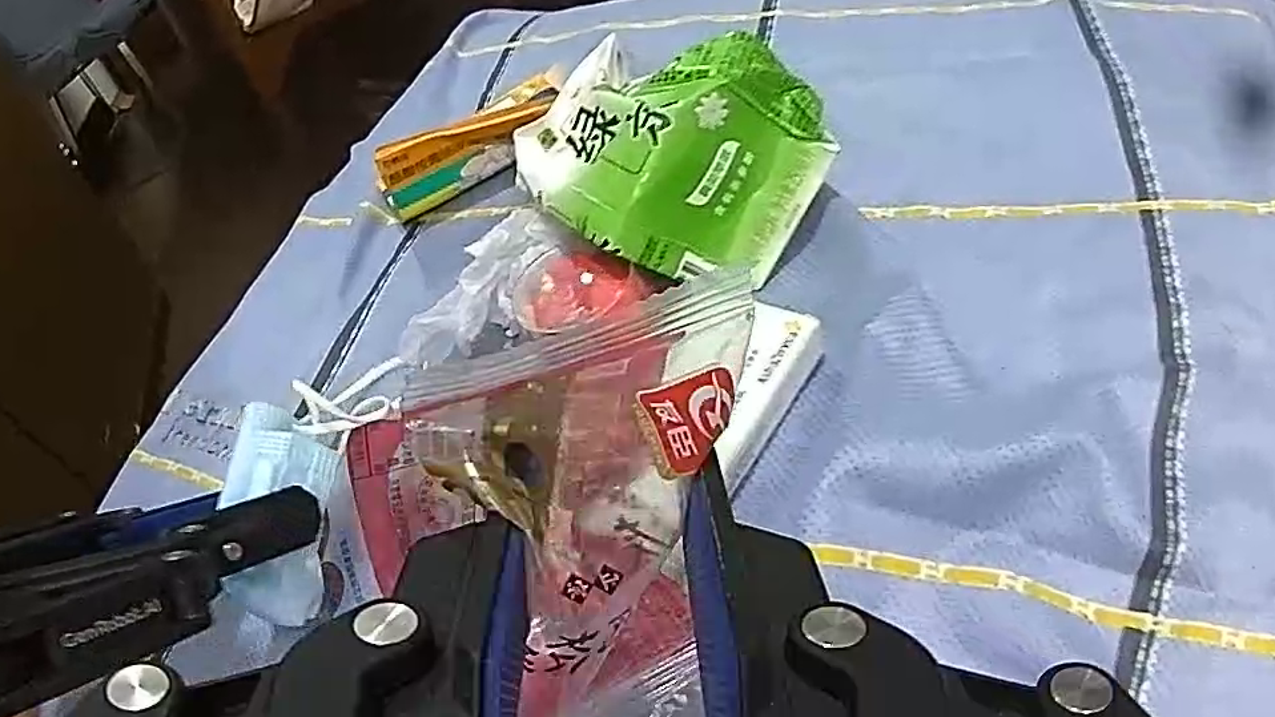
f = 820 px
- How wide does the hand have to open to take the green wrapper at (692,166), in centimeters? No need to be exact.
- I'd say 9 cm.
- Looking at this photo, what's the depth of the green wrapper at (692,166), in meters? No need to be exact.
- Somewhere near 0.26 m.
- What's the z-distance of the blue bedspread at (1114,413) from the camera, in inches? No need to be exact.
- Around 7 in.
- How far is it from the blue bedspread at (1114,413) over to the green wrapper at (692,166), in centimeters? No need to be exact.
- 15 cm or so.
